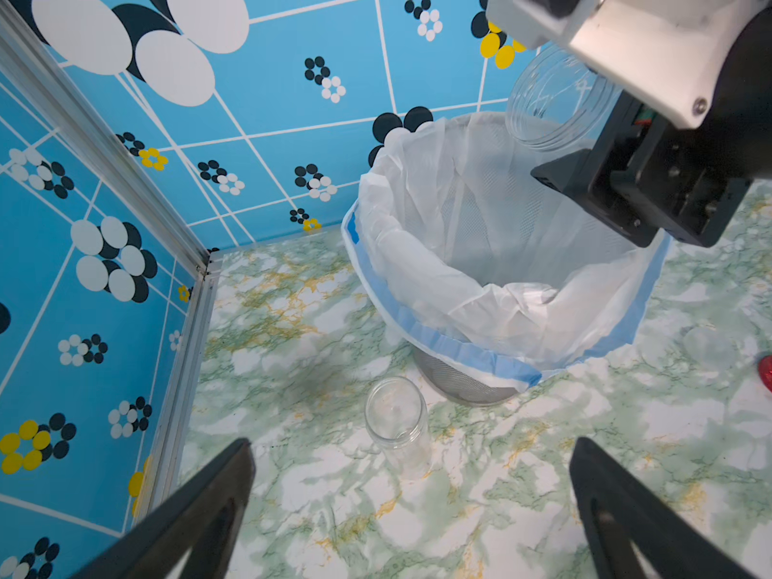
**Question:** Along the tool's pointing axis, how far past the tip is the bagged bin at pixel (542, 316)?
A. 0.063 m
B. 0.018 m
C. 0.034 m
D. 0.117 m
**Answer:** D

**Question:** Tell me whether the bagged bin at pixel (542, 316) is left or right of the end effector.
A. right
B. left
**Answer:** A

